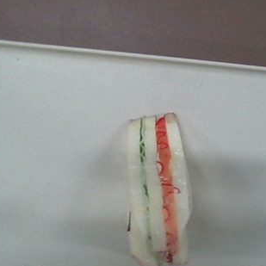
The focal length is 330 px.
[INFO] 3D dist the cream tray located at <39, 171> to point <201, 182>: 17 cm
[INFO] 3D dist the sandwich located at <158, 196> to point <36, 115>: 15 cm
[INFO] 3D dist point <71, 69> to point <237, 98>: 17 cm
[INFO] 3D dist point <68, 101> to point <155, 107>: 9 cm
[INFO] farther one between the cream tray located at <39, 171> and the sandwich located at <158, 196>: the cream tray
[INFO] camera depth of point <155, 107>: 34 cm
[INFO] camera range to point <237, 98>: 33 cm
